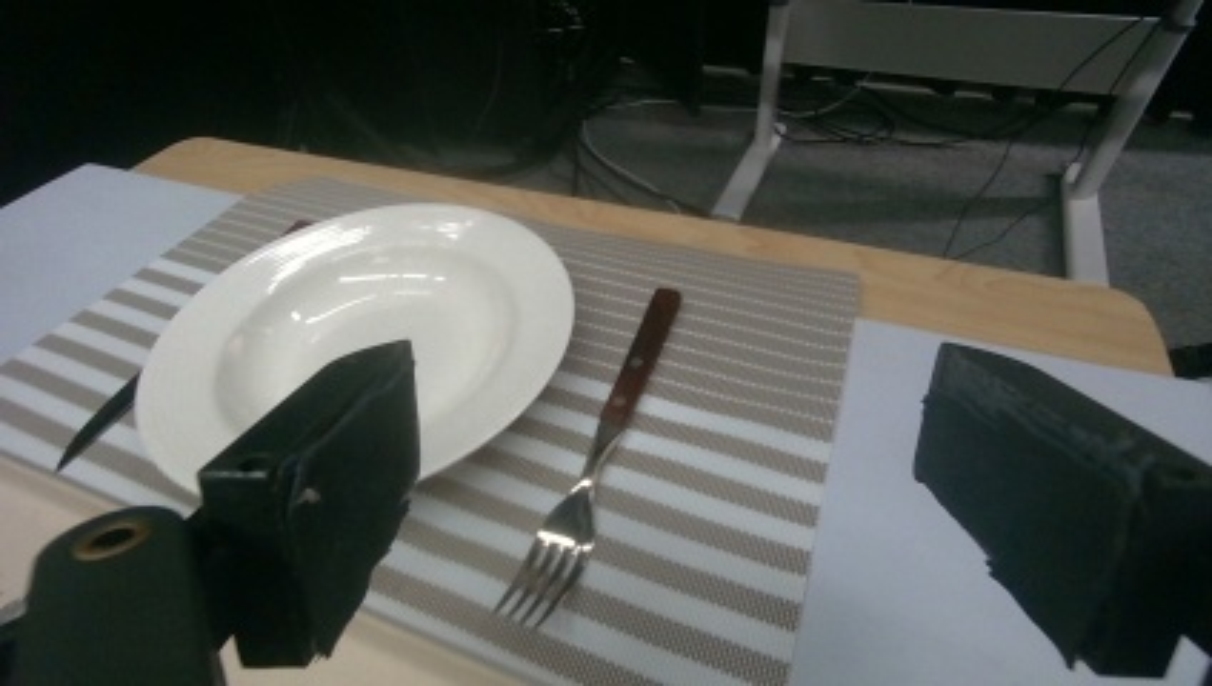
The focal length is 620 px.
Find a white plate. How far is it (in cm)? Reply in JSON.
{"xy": [435, 275], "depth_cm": 36.8}
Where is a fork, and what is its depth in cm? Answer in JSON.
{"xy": [558, 558], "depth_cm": 25.5}
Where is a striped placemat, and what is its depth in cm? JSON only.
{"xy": [678, 615], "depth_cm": 23.7}
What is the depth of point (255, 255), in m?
0.362
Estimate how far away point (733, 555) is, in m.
0.252
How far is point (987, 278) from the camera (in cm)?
39.2
